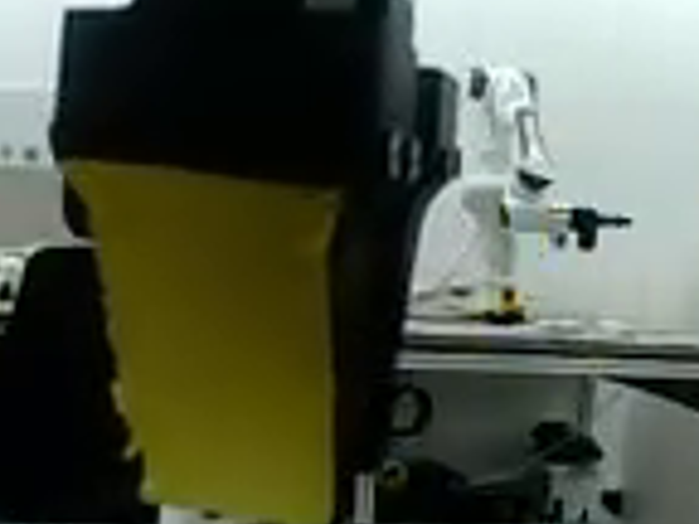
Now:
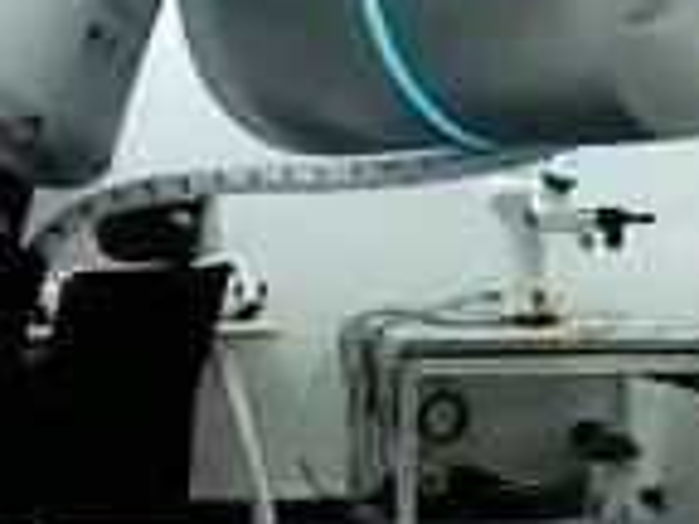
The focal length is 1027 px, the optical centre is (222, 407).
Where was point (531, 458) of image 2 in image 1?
[491, 456]
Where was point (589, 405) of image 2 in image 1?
[554, 406]
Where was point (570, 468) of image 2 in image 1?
[530, 468]
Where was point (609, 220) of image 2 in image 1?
[582, 221]
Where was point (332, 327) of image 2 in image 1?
hidden
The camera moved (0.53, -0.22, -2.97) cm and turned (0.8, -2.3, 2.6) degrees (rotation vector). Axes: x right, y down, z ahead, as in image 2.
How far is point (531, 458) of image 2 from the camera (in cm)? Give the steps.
In image 1: (491, 456)
Lens distortion: too large to triangulate
Depth by eye ≈ 309.4 cm
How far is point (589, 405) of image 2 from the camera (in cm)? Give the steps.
In image 1: (554, 406)
Lens distortion: too large to triangulate
Depth by eye ≈ 309.0 cm
